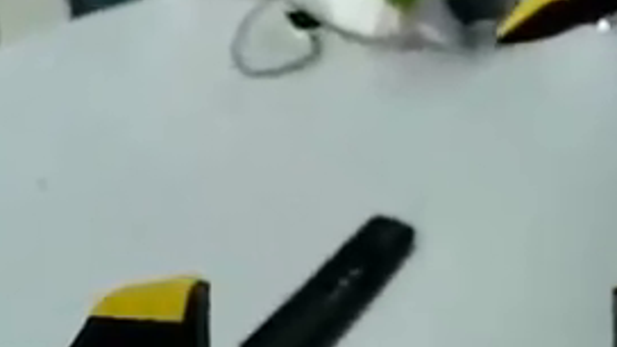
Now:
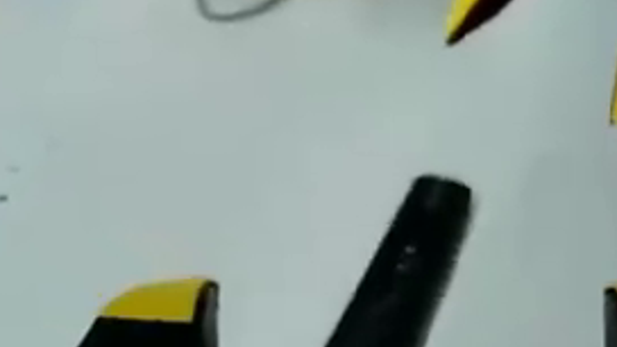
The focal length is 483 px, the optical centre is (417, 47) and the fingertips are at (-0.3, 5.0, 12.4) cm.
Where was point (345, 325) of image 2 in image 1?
[291, 307]
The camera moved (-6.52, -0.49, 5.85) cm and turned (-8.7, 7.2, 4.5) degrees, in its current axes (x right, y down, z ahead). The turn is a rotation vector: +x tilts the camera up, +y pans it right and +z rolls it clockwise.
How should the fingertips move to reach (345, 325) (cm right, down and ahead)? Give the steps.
In image 1: (291, 307)
Lens distortion: too large to triangulate
Depth ≈ 19.9 cm
Right of the camera ≈ -3.4 cm
Down from the camera ≈ 13.1 cm
From the fingertips = (right, down, depth) − fingertips = (-3.4, 13.1, 19.9) − (-0.3, 5.0, 12.4) = (-3.1, 8.1, 7.5) cm
Between the fingers? no
